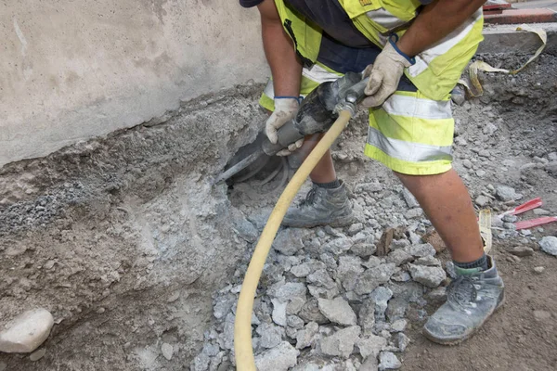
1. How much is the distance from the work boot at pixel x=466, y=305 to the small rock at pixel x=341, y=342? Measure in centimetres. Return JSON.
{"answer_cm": 39.1}
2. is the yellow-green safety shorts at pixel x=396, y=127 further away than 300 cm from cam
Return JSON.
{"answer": false}
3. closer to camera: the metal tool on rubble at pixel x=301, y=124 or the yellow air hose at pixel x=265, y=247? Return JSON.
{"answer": "yellow air hose"}
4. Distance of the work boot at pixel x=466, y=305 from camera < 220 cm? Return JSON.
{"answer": true}
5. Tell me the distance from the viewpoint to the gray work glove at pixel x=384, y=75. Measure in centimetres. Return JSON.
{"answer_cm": 145.7}
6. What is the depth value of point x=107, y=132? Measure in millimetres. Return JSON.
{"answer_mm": 1652}
